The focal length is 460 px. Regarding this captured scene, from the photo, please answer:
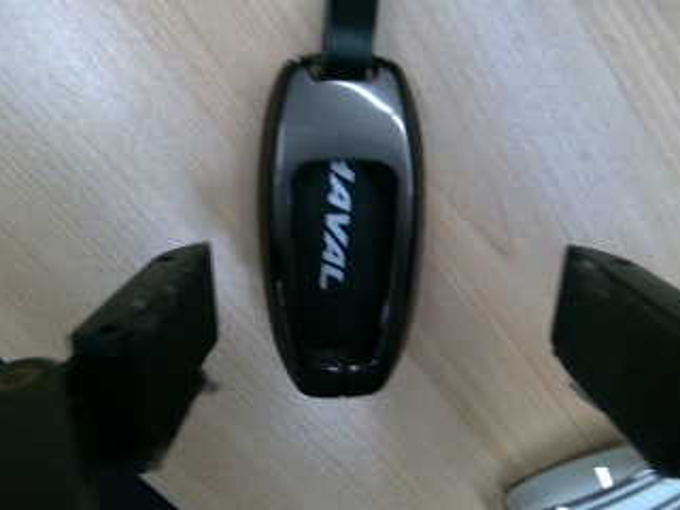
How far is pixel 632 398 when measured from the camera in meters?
0.07

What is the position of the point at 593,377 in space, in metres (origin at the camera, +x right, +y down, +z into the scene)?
(0.046, 0.022, 0.083)

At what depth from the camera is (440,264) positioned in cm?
13.4

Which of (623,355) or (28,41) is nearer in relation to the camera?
(623,355)

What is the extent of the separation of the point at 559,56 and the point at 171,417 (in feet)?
0.41

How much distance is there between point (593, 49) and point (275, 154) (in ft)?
0.29

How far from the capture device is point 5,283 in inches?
4.99

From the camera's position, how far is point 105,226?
4.89 inches

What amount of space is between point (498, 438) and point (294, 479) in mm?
68

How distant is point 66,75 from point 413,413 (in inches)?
5.31

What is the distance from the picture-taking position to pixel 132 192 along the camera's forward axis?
0.12 m

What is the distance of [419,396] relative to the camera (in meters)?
0.14

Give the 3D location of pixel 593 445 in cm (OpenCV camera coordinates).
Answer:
(8.6, 6.5, 15.5)

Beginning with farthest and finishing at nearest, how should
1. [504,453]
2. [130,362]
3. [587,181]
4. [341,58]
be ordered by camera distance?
[504,453]
[587,181]
[341,58]
[130,362]

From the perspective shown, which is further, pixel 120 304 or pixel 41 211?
pixel 41 211

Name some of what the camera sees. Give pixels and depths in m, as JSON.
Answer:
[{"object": "key fob", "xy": [341, 226], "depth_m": 0.116}]

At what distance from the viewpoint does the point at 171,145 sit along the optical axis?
0.12 m

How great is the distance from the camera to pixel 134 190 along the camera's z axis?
0.12 meters
